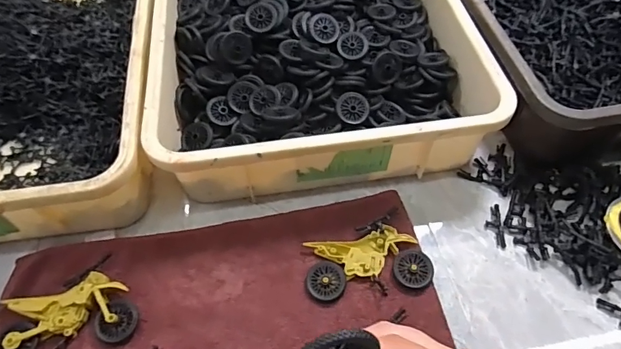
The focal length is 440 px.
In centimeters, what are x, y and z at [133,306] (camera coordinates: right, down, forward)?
(-16.0, 12.0, 40.1)

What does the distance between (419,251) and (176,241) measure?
0.801 feet

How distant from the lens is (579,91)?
526 mm

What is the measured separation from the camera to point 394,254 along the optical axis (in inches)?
16.80

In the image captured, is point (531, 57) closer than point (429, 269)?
No

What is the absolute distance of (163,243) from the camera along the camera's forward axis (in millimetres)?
447

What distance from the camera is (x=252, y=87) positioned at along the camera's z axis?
0.50 meters

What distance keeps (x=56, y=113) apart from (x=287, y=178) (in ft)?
0.95

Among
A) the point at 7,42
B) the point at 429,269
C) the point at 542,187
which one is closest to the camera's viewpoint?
the point at 429,269

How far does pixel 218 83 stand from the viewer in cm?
50.6

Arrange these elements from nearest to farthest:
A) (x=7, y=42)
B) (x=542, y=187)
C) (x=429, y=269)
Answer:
1. (x=429, y=269)
2. (x=542, y=187)
3. (x=7, y=42)

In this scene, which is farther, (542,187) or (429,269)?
(542,187)

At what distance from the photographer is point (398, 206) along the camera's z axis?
443mm

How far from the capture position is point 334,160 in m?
0.45

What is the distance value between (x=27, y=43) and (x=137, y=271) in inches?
12.61

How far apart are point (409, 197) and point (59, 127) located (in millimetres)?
413

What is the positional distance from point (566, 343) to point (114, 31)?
0.60m

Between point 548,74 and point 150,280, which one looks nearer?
point 150,280

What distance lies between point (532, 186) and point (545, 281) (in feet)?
0.34

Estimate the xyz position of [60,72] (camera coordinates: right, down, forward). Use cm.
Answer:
(-29.6, -12.1, 52.5)

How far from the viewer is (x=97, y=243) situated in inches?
17.45

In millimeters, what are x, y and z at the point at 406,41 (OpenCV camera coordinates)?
(120, -165, 542)

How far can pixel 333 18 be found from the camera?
0.53 m
